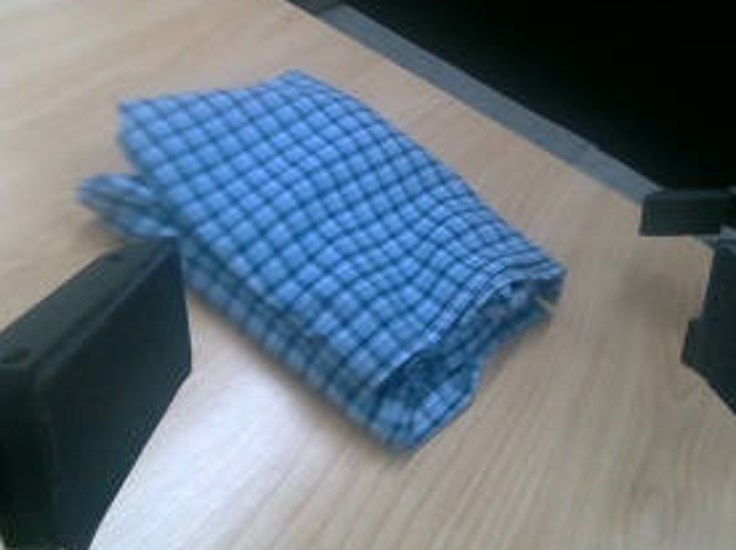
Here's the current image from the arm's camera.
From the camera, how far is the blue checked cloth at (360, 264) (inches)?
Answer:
about 9.7 in
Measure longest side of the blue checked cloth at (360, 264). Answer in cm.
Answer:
about 19.3 cm
